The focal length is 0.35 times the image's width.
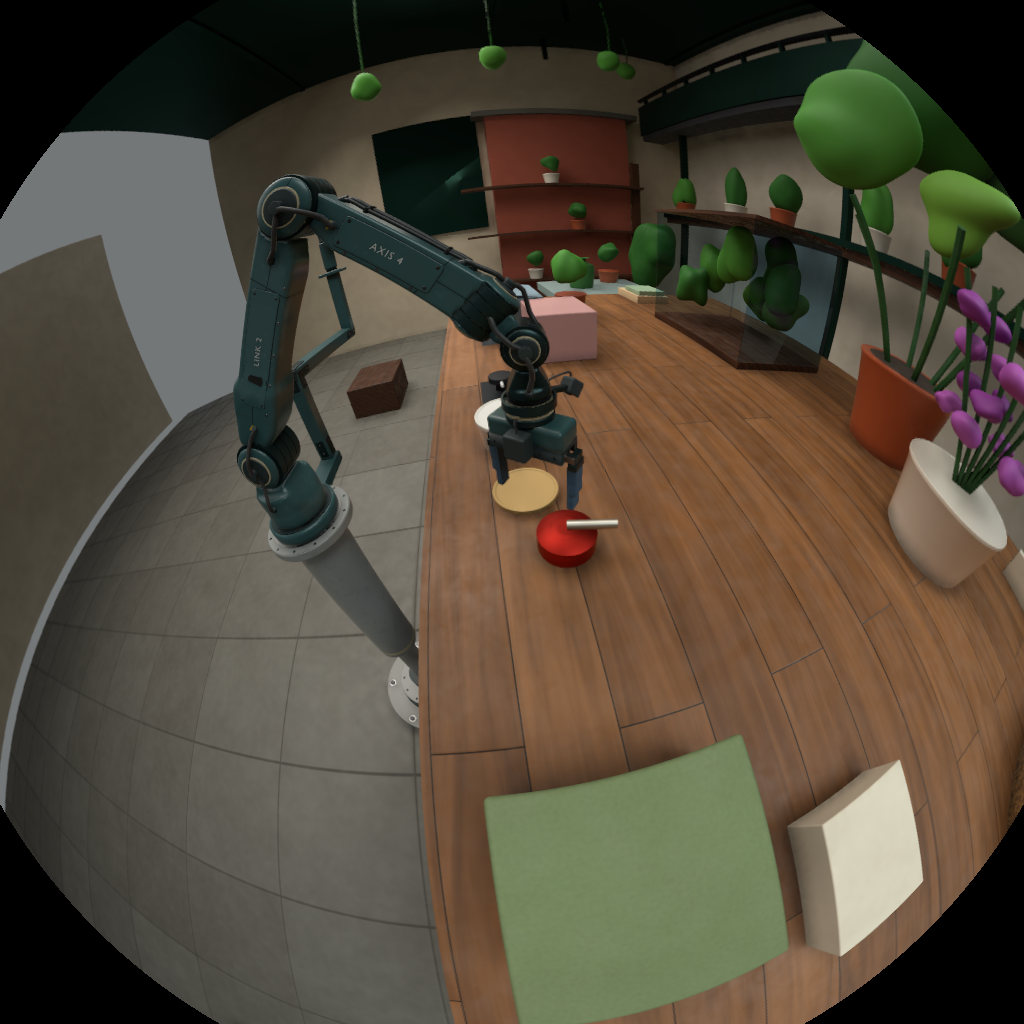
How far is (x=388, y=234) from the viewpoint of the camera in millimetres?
260

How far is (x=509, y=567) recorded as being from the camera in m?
0.573

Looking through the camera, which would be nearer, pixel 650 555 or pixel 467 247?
pixel 650 555

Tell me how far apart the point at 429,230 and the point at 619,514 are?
4.799 meters

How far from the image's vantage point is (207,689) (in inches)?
45.50

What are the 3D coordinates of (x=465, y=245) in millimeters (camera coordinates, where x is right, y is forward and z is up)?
(-616, 3759, 3528)

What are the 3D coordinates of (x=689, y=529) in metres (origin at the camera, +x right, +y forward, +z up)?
(0.319, 0.585, -0.032)

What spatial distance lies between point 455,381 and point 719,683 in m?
1.100

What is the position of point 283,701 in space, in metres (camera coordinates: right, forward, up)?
(-0.981, 1.154, -0.814)

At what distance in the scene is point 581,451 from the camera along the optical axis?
44.0 centimetres

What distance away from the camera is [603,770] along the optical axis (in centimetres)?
33.8

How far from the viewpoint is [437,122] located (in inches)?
93.96

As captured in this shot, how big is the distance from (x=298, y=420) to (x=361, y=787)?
3272 millimetres

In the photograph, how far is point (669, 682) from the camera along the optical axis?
0.405 meters

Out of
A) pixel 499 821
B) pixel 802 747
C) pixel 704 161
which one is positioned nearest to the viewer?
pixel 499 821

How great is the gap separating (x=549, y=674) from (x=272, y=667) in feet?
4.940

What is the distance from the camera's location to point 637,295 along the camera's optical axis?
70.80 inches

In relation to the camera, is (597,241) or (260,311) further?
(597,241)

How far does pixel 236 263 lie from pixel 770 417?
6227 mm

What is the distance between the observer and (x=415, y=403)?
2.866 meters

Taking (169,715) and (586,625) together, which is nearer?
(586,625)

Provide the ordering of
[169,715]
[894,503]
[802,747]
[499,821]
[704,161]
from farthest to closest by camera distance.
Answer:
[704,161] > [169,715] > [894,503] > [802,747] > [499,821]

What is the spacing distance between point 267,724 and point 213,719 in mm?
376
